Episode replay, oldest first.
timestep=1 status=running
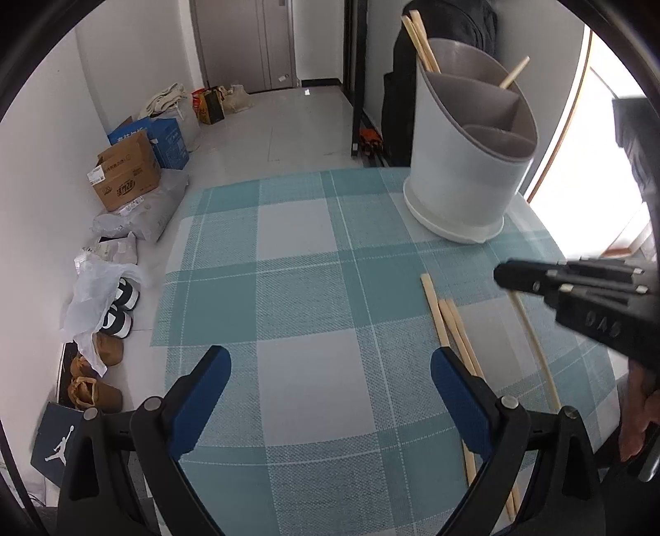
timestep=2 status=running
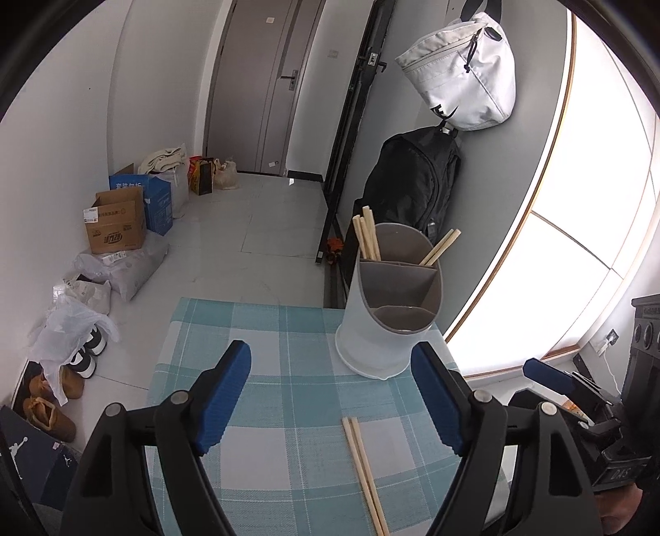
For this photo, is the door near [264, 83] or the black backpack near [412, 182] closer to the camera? the black backpack
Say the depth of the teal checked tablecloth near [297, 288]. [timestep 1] 0.196 m
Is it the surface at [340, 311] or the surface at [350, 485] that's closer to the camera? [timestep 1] the surface at [350, 485]
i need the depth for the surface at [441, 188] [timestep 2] 0.463 m
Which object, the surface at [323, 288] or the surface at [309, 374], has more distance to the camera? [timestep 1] the surface at [323, 288]
